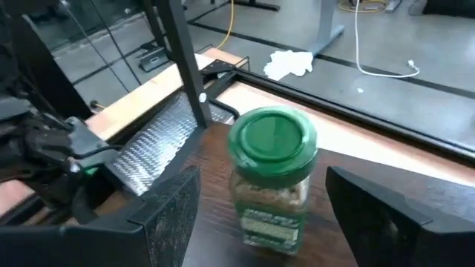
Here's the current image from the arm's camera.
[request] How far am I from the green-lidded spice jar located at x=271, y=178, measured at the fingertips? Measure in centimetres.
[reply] approximately 0.3 centimetres
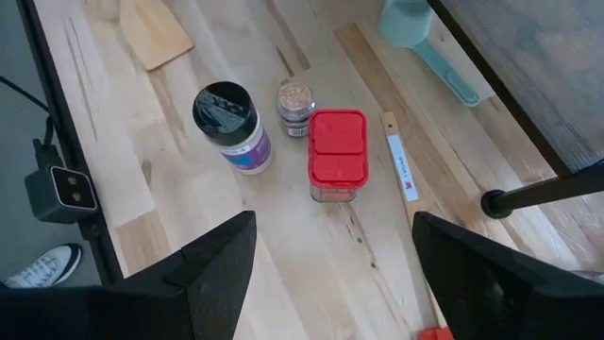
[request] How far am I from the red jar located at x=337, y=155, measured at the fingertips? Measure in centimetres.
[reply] approximately 13.9 centimetres
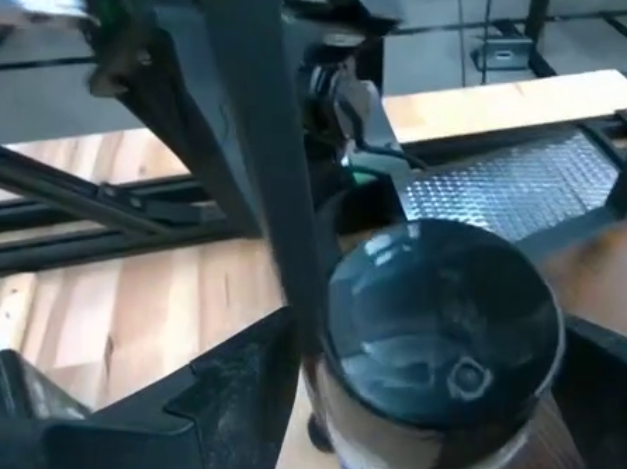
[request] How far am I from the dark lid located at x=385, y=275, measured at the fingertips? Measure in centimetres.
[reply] approximately 2.6 centimetres
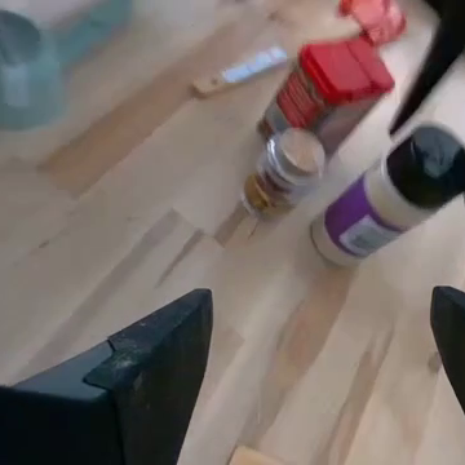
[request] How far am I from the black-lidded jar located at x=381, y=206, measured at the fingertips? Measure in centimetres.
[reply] approximately 14.4 centimetres
